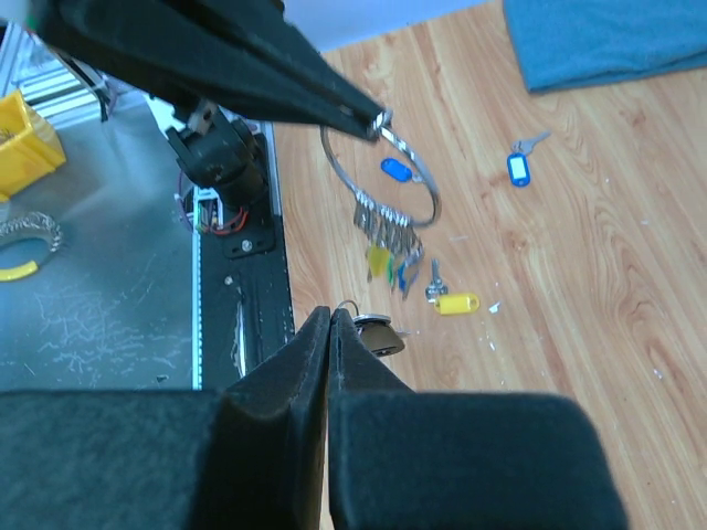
[request] Tell me the distance between the camera and point (519, 191). [inches]
[reply] approximately 20.4 inches
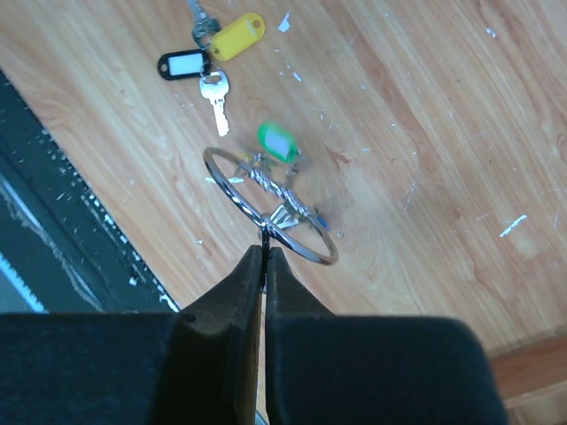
[request] Tell me the distance between the camera and point (331, 90). [inches]
[reply] approximately 11.1 inches
